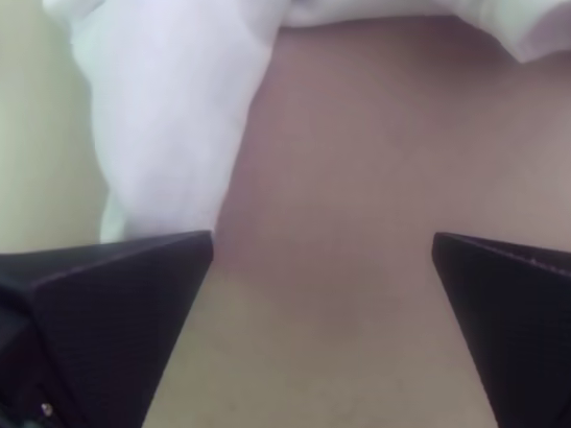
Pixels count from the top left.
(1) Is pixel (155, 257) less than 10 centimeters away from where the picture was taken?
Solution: Yes
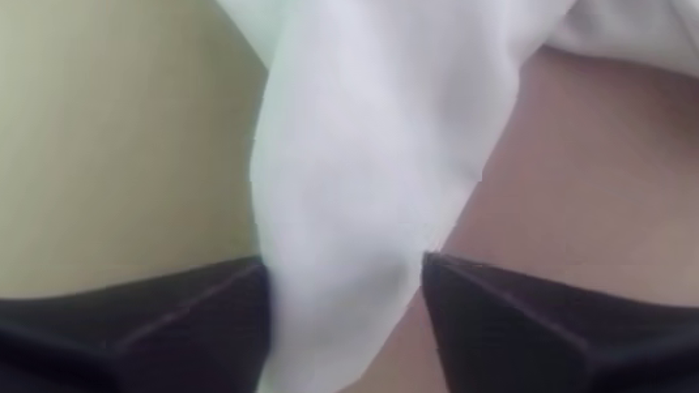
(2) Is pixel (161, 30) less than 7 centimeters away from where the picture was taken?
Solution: No
